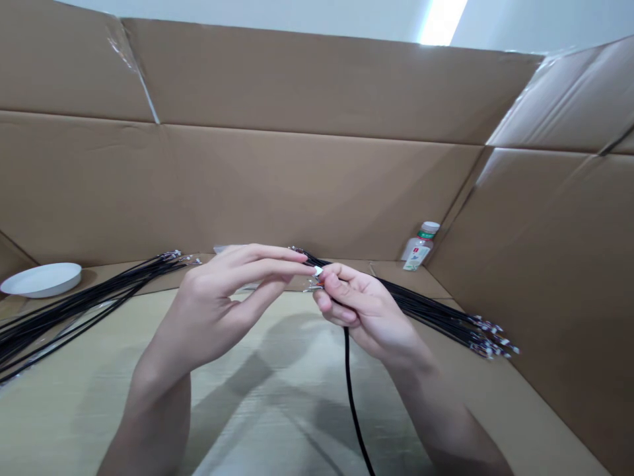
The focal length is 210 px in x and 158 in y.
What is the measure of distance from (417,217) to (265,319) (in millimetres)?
536

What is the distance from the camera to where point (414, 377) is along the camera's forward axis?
0.190 metres

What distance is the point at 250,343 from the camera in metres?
0.385

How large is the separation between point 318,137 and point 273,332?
1.823 ft

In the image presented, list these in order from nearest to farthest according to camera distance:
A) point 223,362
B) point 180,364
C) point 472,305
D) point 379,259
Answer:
point 180,364 → point 223,362 → point 472,305 → point 379,259

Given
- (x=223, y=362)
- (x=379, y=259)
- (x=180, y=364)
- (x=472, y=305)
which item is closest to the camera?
(x=180, y=364)

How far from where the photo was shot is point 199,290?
0.419 ft

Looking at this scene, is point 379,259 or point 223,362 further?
point 379,259

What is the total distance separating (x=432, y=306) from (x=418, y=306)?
0.098ft

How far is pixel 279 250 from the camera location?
17.4cm

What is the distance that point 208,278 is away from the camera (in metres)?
0.132

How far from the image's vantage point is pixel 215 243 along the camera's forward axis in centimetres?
61.8

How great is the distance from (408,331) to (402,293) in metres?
0.389

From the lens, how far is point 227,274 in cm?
13.4

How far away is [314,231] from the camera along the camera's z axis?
0.627 meters

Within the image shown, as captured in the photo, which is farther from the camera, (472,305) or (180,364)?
(472,305)

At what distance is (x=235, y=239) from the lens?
62.6 cm

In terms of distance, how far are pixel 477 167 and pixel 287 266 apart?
597mm

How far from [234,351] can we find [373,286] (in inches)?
13.44

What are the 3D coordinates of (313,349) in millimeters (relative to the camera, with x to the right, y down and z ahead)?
(-7, 282, 388)

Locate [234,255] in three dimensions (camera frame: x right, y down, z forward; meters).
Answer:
(-0.065, 0.018, 0.159)

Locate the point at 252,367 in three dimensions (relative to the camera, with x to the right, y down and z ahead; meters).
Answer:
(-0.113, 0.299, 0.348)

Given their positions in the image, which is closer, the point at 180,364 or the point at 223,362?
the point at 180,364
